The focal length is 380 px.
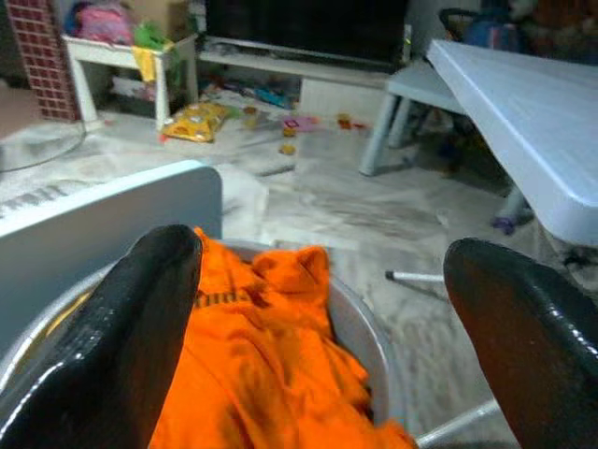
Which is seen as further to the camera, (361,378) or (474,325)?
(361,378)

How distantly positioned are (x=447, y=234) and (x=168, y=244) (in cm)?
152.6

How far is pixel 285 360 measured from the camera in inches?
11.59

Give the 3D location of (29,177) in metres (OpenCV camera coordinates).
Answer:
(-1.023, -0.182, 1.386)

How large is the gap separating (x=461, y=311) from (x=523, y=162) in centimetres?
40.9

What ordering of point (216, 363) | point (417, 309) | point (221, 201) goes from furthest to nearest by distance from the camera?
point (417, 309) → point (221, 201) → point (216, 363)

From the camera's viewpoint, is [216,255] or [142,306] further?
[216,255]

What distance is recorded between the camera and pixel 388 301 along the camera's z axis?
3.845 ft

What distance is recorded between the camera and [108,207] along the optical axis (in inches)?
16.17

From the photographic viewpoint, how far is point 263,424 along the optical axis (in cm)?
23.8

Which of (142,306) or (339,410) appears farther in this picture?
(339,410)

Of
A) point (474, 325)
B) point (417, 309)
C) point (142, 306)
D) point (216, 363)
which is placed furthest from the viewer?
point (417, 309)

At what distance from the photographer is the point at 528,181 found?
1.378 feet

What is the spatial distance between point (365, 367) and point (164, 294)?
0.318 m

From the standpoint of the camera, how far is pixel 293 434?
24.6 centimetres

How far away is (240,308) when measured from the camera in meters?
0.288

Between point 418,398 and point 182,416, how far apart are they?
0.867 m

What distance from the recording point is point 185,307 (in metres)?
0.089

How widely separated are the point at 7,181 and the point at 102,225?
1272mm

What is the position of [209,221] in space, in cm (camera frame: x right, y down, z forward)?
(-13.3, -0.7, 53.5)

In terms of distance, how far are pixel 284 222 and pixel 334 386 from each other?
111.8 cm

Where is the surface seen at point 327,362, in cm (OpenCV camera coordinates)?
(2.0, 11.2, 31.0)

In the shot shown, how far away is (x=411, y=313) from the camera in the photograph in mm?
1147
